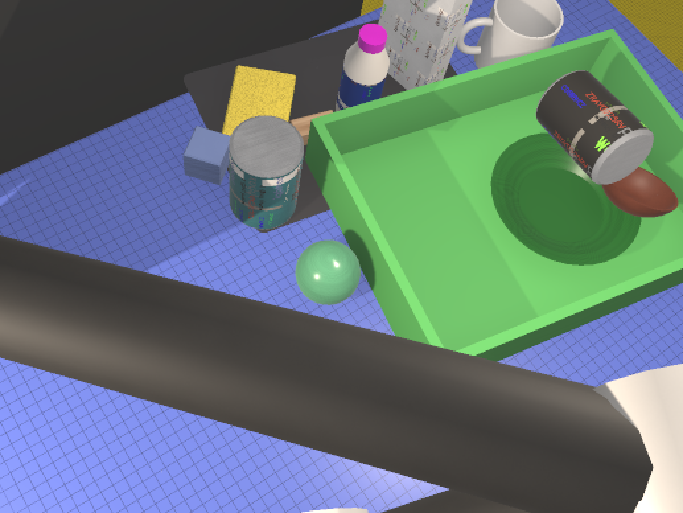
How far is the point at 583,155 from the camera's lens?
791 mm

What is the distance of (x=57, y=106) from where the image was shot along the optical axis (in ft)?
4.22

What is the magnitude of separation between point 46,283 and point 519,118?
72.4cm

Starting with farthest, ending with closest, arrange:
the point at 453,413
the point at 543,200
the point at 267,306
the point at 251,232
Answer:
the point at 543,200, the point at 251,232, the point at 267,306, the point at 453,413

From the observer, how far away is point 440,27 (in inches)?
32.46

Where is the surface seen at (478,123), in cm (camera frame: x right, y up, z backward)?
(16.6, 16.1, -92.1)

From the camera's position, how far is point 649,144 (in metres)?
0.79

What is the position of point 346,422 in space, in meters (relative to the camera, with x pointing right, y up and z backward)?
(0.002, -0.066, -0.295)

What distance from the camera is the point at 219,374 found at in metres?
0.30

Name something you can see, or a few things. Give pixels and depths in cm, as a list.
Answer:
- can (593, 127): 78.0 cm
- box (426, 16): 83.1 cm
- bottle (363, 68): 81.6 cm
- mug (521, 17): 96.4 cm

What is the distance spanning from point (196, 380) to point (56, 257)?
0.09 meters

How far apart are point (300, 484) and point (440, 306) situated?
23.9cm

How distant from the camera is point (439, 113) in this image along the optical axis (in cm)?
89.0

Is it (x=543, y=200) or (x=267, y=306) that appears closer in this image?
(x=267, y=306)

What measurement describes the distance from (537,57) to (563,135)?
126 millimetres

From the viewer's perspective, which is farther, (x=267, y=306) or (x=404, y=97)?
(x=404, y=97)

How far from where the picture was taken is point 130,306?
317mm

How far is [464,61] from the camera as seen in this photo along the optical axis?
0.97m
